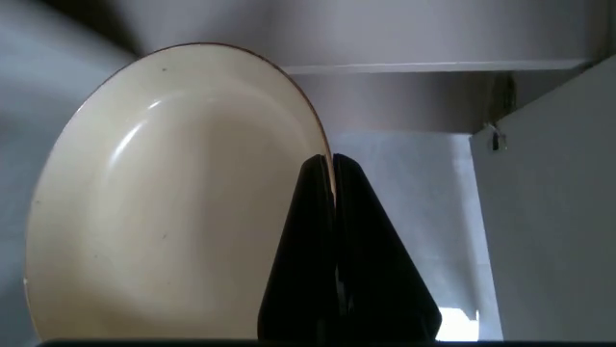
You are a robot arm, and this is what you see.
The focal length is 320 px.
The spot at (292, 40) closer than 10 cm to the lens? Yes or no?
No.
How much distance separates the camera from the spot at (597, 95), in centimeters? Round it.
25
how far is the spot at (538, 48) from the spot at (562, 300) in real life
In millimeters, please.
260
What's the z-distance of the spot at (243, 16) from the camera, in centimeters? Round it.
32
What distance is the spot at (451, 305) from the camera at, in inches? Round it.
25
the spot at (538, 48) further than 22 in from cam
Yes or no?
No.
